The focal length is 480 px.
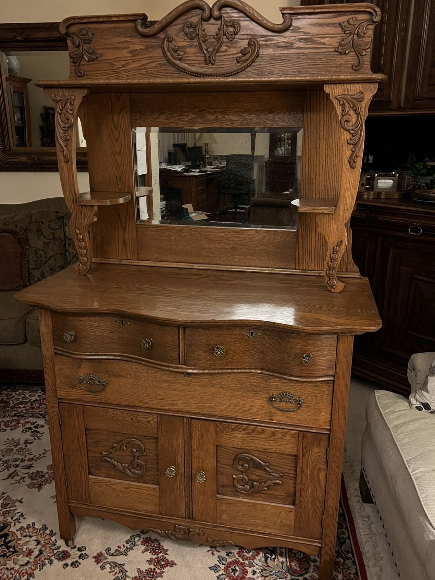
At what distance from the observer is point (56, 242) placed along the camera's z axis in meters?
2.99

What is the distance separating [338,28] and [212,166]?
23.6 inches

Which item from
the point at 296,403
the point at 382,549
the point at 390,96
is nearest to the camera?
the point at 296,403

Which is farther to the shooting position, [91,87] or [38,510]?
[38,510]

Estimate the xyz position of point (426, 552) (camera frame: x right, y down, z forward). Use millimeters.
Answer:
(522, 655, 1210)

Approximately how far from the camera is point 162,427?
1.58 meters

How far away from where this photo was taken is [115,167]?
5.85 feet

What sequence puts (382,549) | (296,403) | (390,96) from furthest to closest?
(390,96), (382,549), (296,403)

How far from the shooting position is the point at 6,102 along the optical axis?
10.2ft

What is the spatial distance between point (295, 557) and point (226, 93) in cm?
166

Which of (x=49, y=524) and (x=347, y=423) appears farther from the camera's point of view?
(x=347, y=423)

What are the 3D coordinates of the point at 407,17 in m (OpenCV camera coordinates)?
(0.94, -1.35, 2.31)

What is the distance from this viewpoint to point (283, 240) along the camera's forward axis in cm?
173

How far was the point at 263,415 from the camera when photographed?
1.49 metres

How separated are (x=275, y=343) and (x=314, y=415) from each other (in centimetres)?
26

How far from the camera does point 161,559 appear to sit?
171 centimetres

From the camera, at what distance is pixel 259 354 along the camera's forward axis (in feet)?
4.71

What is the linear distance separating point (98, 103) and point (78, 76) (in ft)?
0.42

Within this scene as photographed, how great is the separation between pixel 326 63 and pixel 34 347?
213 centimetres

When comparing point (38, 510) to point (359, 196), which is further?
point (359, 196)

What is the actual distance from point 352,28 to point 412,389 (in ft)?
4.05

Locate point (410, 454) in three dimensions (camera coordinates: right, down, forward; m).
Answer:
(0.58, 0.50, 1.46)

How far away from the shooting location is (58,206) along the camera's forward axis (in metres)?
3.12
